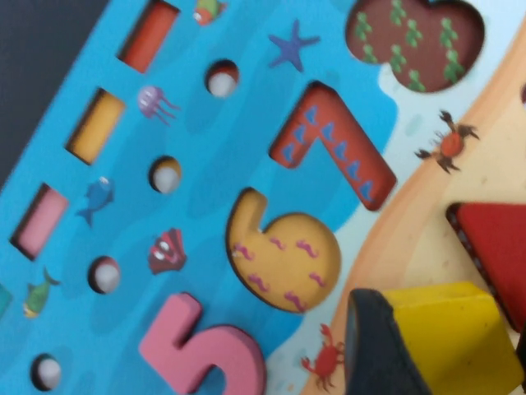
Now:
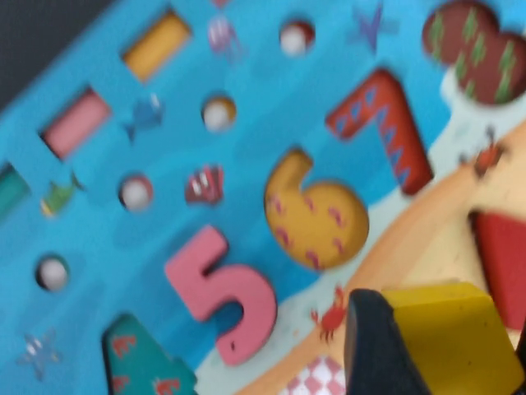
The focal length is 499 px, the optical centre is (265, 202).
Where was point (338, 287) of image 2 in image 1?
[324, 326]
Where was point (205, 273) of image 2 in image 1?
[180, 344]
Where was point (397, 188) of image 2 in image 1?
[361, 203]
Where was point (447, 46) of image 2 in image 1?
[376, 41]
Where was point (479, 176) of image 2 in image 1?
[447, 168]
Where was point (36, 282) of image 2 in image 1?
[34, 386]
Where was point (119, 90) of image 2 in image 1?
[72, 179]
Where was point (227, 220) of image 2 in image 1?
[195, 282]
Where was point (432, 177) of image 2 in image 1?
[396, 182]
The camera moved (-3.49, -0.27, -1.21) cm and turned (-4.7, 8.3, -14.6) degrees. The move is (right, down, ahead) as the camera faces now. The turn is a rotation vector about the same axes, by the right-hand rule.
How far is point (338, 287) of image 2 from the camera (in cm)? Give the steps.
In image 1: (324, 326)
Lens distortion: small
Corrected for the turn = (324, 326) rotated by (4.7, -8.3, 14.6) degrees = (224, 285)
Disparity in x = 224 - 338 = -114 px
Pixels from centre = 224 - 265 = -41 px
Depth = (focal length * move right - pixels from centre * move ahead) / disparity = (499 * (-3.49) - (-41) * (-1.21)) / (-114) = (-1741.51 - 49.61) / (-114) = -1791.12 / (-114) = 15.7 cm
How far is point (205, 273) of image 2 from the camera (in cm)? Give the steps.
In image 1: (180, 344)
Lens distortion: small
Corrected for the turn = (180, 344) rotated by (4.7, -8.3, 14.6) degrees = (77, 270)
Disparity in x = 77 - 205 = -128 px
Pixels from centre = 77 - 265 = -188 px
Depth = (focal length * move right - pixels from centre * move ahead) / disparity = (499 * (-3.49) - (-188) * (-1.21)) / (-128) = (-1741.51 - 227.48) / (-128) = -1968.99 / (-128) = 15.4 cm
